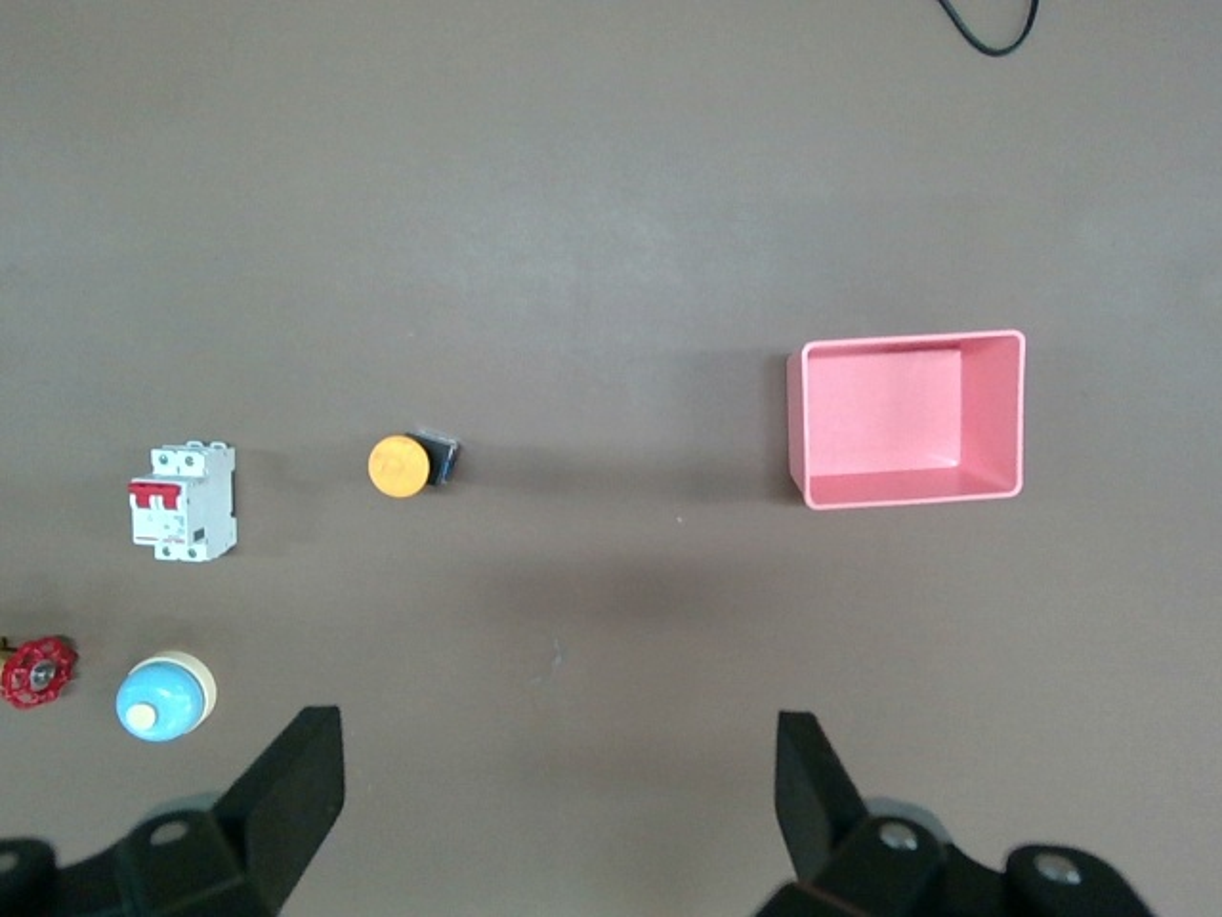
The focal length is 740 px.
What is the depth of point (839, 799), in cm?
11.6
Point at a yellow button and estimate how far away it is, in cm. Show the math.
Position in the image: (396, 459)
Edges: (399, 436), (399, 497)
Span in pixels = 497 − 436 = 61 px
Real span ≈ 3.8 cm
Distance from the camera = focal length × real span ÷ span in pixels = 740 × 3.8 ÷ 61 = 46.1 cm
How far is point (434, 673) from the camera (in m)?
0.569
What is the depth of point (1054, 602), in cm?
57.0
